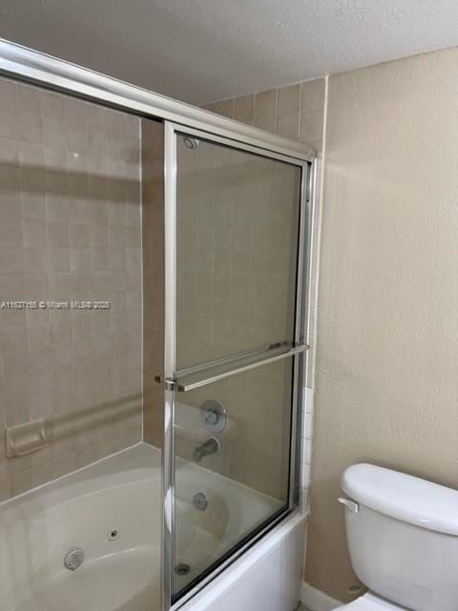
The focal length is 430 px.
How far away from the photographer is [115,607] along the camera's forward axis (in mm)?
1733

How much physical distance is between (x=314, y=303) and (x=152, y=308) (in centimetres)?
96

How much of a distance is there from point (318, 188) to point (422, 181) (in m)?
0.38

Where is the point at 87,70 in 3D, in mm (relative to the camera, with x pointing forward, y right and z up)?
(917, -302, 501)

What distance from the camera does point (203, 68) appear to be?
1.53 m

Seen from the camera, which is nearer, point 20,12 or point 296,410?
point 20,12

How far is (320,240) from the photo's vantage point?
5.47 ft

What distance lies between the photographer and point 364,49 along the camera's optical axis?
1344mm

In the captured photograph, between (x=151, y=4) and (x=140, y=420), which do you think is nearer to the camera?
(x=151, y=4)

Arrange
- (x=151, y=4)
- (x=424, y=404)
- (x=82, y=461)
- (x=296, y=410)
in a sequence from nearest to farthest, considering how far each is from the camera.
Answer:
(x=151, y=4), (x=424, y=404), (x=296, y=410), (x=82, y=461)

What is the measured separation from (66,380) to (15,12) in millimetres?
1446

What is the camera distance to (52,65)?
2.83ft

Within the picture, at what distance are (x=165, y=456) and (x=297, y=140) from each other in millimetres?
1236

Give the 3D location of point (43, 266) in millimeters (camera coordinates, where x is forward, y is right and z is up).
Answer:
(1893, -816, 170)

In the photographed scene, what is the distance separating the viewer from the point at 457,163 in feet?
4.42

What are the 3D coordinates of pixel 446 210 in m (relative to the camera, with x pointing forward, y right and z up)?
(1.38, 0.70, 0.30)

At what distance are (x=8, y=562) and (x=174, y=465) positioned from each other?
0.97m

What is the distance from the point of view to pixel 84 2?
1114 mm

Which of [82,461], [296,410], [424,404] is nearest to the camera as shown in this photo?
[424,404]

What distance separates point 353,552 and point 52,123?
6.73 ft

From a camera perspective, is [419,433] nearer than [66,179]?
Yes

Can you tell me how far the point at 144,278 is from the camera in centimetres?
232

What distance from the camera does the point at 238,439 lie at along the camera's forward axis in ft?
5.57
